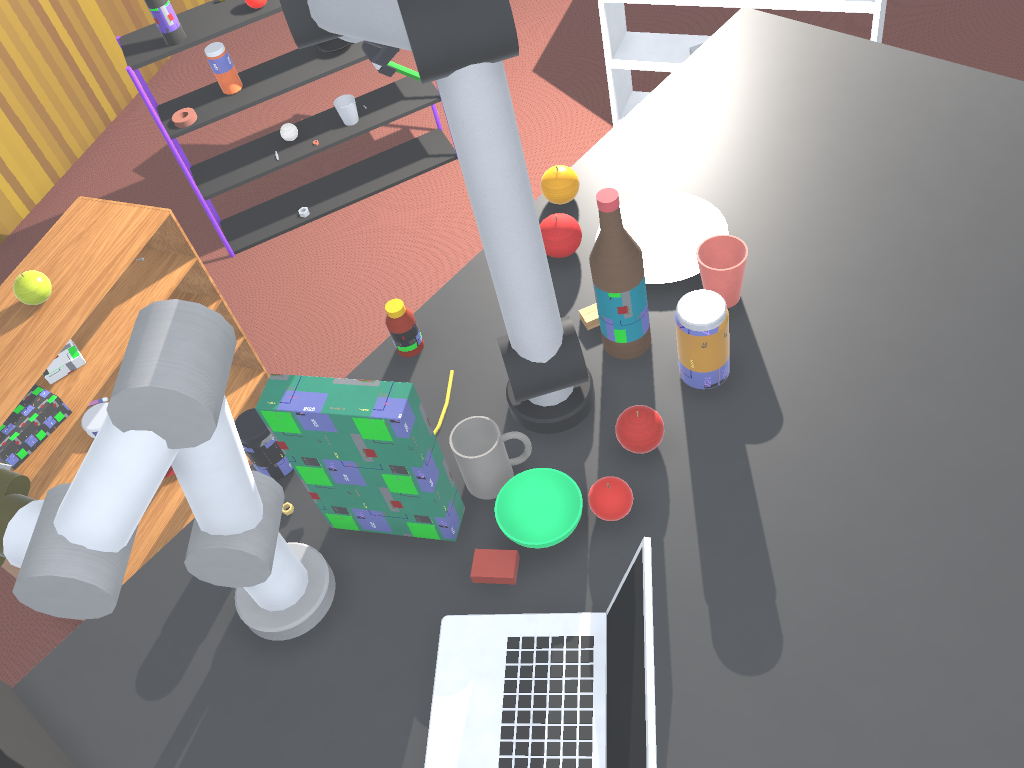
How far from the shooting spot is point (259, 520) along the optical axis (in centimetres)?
119.1

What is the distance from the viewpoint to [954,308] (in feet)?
4.828

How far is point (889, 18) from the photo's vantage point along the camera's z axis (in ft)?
11.376

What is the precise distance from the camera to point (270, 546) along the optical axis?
1.197 metres

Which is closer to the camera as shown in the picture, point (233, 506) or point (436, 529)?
point (233, 506)

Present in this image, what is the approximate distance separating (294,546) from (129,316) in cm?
116.0

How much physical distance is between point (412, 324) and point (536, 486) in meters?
0.355

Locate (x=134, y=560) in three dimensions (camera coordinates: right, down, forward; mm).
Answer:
(-928, 434, 2416)

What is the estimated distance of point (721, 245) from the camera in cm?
152.8

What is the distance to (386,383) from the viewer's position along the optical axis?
3.904ft

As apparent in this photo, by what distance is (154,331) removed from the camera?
3.143ft

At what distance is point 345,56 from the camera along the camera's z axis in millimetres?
3030

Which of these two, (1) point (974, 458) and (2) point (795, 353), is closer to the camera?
(1) point (974, 458)

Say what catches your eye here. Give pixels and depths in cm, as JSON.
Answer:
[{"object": "block", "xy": [495, 566], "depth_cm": 131.8}, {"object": "plate", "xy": [670, 232], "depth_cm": 167.3}]

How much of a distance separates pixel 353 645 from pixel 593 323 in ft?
2.029

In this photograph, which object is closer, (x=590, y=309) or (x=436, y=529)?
(x=436, y=529)

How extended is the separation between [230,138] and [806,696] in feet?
10.580

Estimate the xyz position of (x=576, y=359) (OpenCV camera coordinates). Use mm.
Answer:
(91, -34, 1380)
